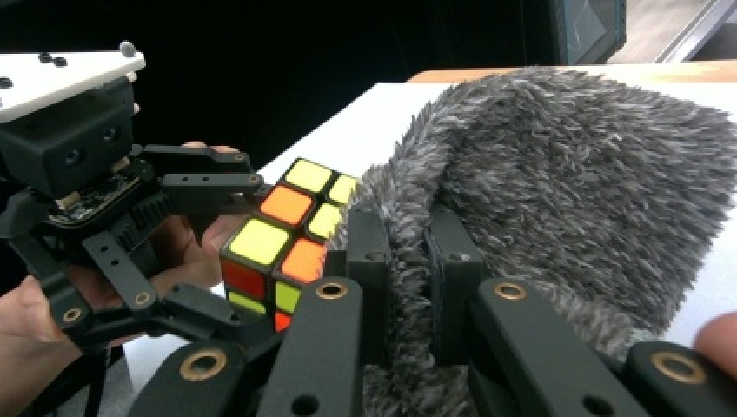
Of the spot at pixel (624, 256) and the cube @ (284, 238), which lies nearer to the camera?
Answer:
the spot at pixel (624, 256)
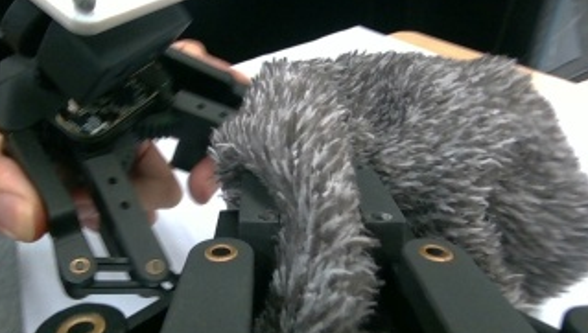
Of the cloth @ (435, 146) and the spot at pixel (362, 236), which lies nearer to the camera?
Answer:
the spot at pixel (362, 236)
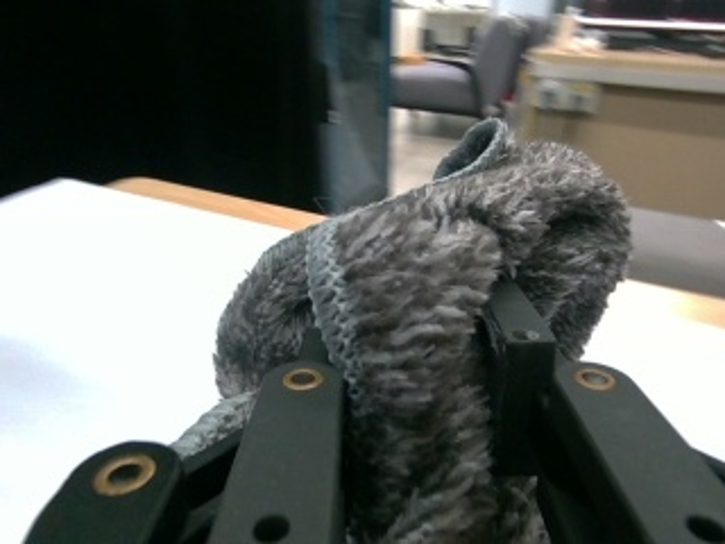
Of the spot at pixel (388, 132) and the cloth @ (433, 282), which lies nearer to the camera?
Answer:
the cloth @ (433, 282)
